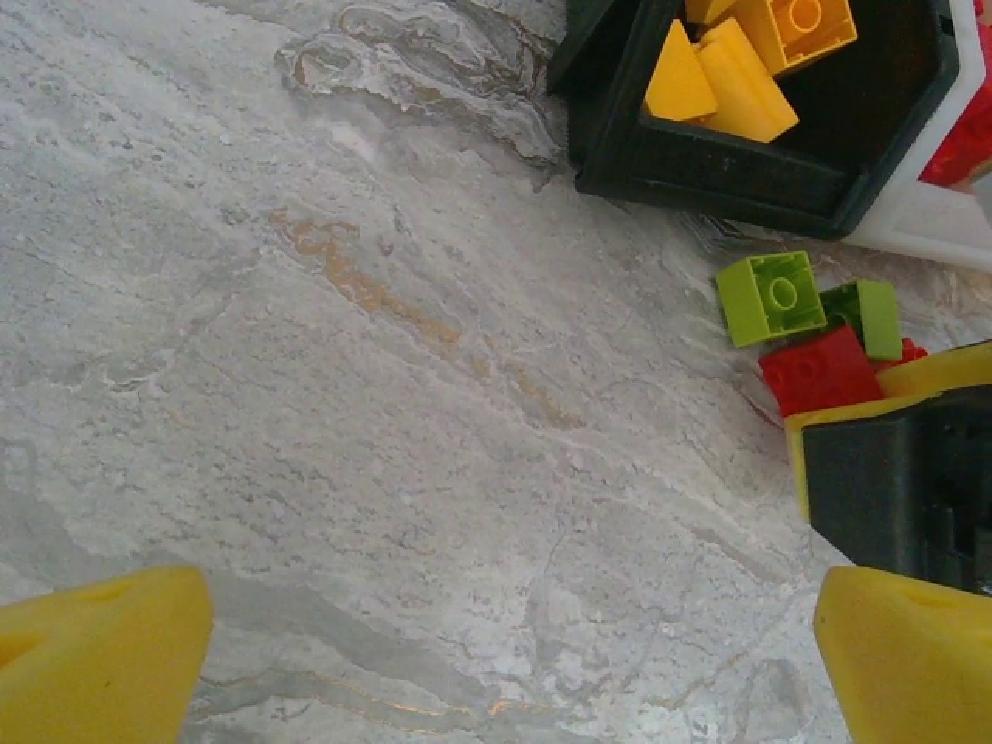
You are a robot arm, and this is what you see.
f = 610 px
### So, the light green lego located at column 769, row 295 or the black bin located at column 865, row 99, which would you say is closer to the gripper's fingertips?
The light green lego

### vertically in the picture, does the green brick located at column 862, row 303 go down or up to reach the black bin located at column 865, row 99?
Up

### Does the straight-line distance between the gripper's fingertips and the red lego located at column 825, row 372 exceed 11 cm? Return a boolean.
True

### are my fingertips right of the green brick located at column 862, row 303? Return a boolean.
False

